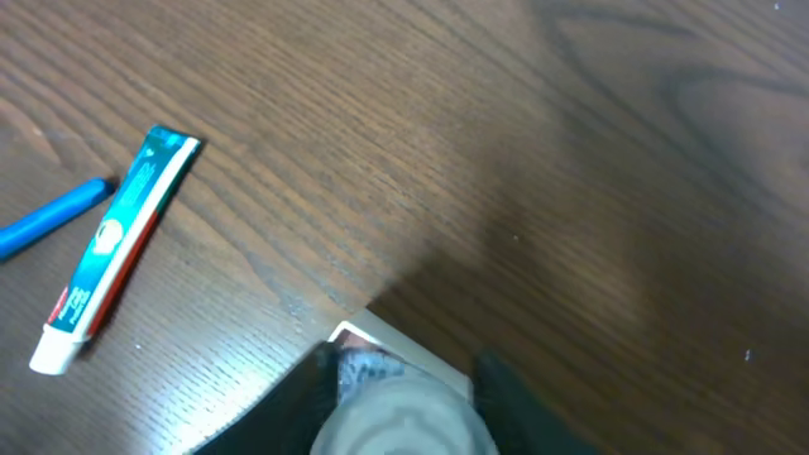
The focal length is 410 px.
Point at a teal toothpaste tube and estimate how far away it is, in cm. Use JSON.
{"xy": [170, 147], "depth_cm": 24.0}
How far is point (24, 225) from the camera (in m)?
0.228
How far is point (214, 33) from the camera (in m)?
0.261
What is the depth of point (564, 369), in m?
0.233
